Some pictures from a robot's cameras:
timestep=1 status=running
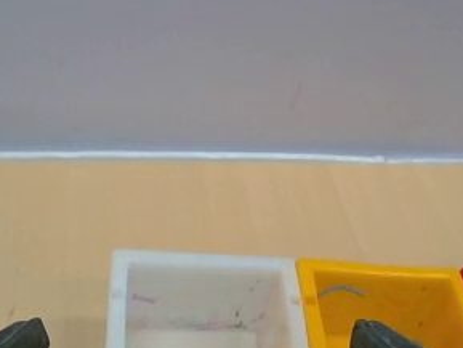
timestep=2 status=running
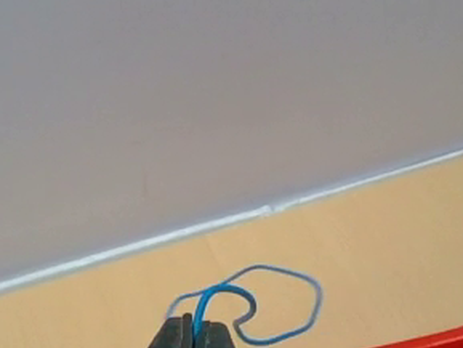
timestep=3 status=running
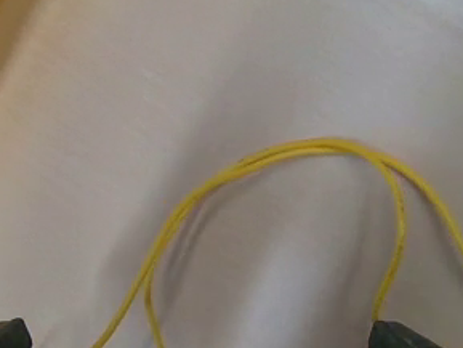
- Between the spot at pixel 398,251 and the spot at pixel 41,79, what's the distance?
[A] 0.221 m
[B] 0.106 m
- B
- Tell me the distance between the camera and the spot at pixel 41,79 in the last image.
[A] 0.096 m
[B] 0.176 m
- B
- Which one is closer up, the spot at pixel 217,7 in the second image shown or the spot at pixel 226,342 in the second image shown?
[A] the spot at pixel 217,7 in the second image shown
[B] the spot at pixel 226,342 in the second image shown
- B
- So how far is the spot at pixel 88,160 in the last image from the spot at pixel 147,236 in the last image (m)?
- 0.026 m
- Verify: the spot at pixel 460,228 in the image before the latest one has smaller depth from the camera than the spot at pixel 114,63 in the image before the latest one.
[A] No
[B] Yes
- A
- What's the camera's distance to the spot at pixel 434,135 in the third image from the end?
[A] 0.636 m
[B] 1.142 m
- A
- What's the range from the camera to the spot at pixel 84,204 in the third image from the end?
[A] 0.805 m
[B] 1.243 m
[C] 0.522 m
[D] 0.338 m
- C
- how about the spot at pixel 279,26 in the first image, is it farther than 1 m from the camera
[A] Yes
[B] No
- B
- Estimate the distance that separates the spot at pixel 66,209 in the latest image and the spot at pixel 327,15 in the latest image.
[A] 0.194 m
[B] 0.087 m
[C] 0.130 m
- B
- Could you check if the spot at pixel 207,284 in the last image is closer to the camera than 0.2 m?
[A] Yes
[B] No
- A
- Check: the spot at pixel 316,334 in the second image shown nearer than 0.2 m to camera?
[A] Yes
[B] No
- B
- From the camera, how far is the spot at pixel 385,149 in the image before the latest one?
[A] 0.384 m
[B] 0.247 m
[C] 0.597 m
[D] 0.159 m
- C
